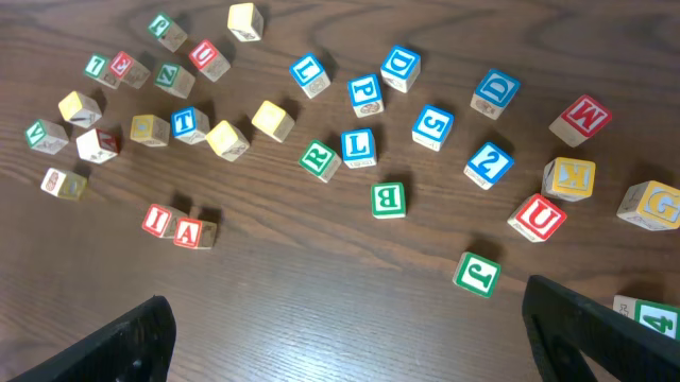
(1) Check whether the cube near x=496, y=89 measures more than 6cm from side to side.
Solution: no
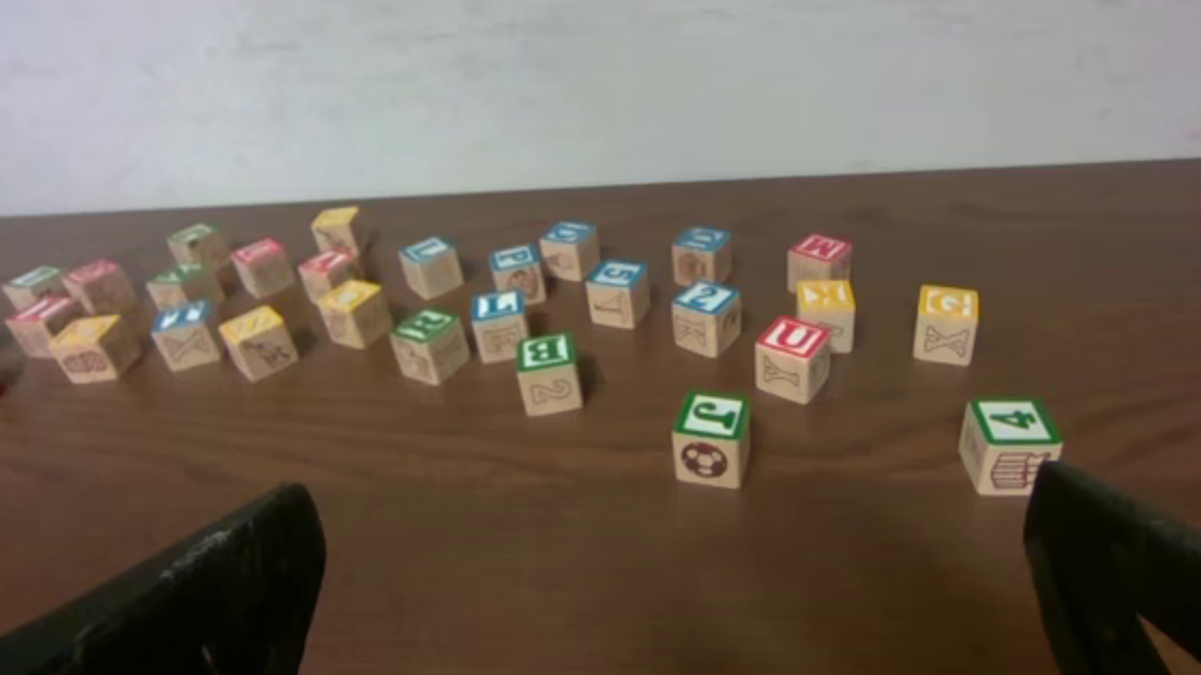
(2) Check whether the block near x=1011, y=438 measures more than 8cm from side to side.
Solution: no
